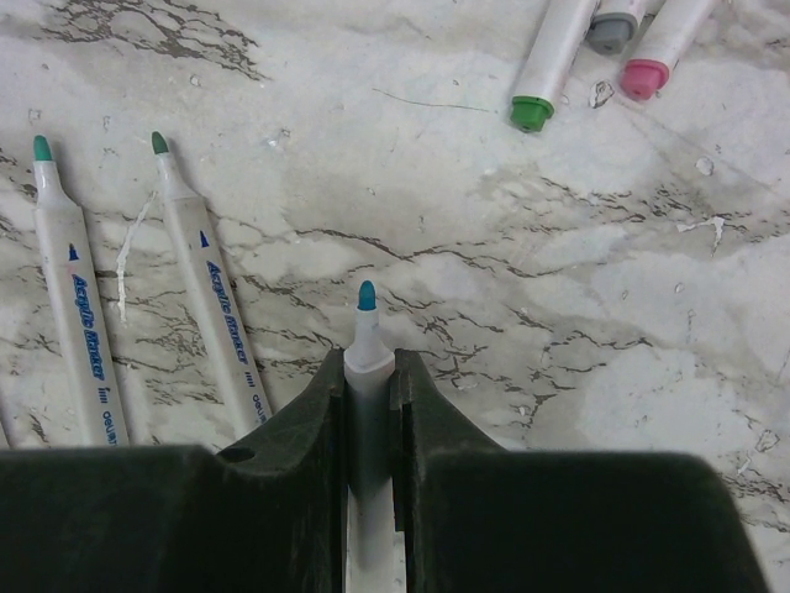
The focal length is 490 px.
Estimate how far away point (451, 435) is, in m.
0.083
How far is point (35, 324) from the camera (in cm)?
15.3
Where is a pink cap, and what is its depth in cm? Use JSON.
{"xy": [646, 77], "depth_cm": 13.9}
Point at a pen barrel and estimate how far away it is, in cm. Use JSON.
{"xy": [69, 274], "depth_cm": 14.1}
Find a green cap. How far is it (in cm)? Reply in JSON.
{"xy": [531, 114], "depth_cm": 14.0}
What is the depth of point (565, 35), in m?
0.134
